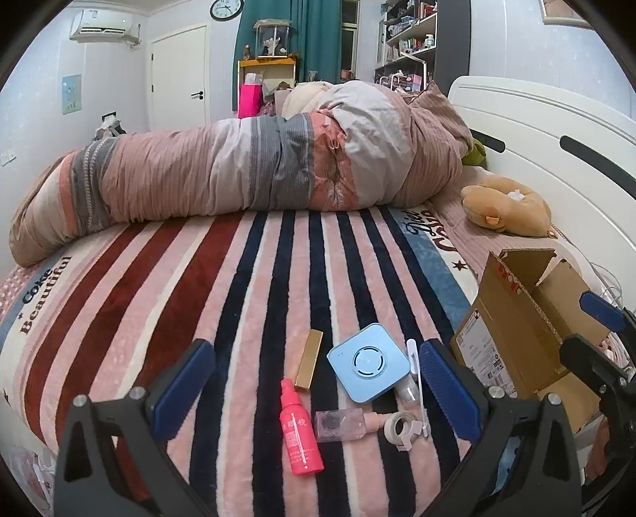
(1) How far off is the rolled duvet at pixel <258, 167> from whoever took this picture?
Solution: Around 51.7 cm
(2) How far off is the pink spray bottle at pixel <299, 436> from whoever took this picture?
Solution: Around 20.4 cm
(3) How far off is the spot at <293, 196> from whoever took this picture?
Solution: Around 58.3 cm
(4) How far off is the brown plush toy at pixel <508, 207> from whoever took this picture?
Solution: Around 42.9 cm
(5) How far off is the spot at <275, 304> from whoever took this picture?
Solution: Around 37.7 cm
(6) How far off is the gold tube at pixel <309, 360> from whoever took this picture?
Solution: Around 28.9 cm
